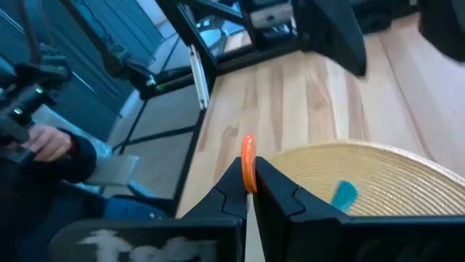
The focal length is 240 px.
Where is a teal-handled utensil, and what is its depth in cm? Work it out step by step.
Position in the image: (344, 193)
Edge pixels: (336, 191), (354, 200)
Span in pixels = √((354 − 336)² + (200 − 191)²) = 20 px
Real span ≈ 1.8 cm
Distance = focal length × real span / span in pixels = 240 × 1.8 / 20 = 21.6 cm
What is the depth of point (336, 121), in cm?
37.6
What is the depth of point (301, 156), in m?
0.36
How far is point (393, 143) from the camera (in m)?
0.31
